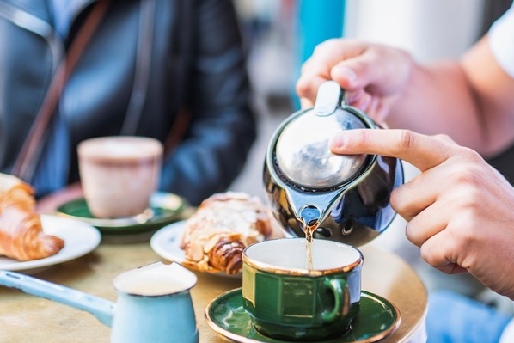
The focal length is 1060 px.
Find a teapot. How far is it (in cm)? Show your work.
Location: (328, 175)
Endpoints: (301, 110), (359, 244)
Size in pixels = √((359 − 301)² + (244 − 110)²) = 146 px
Actual size ≈ 12.0 cm
Distance = focal length × actual size ÷ size in pixels = 1060 × 12.0 ÷ 146 = 87.1 cm
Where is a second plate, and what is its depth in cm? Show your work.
Location: (132, 224)
Endpoints: (58, 212), (180, 212)
Size in pixels = 180 − 58 = 122 px
Actual size ≈ 13.5 cm
Distance = focal length × actual size ÷ size in pixels = 1060 × 13.5 ÷ 122 = 117.3 cm
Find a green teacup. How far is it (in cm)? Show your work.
Location: (302, 288)
Endpoints: (243, 286), (360, 290)
Size in pixels = √((360 − 243)² + (290 − 286)²) = 117 px
Actual size ≈ 8.7 cm
Distance = focal length × actual size ÷ size in pixels = 1060 × 8.7 ÷ 117 = 78.8 cm
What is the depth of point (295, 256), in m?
0.845
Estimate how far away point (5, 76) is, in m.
1.512
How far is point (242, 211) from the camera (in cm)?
98.9
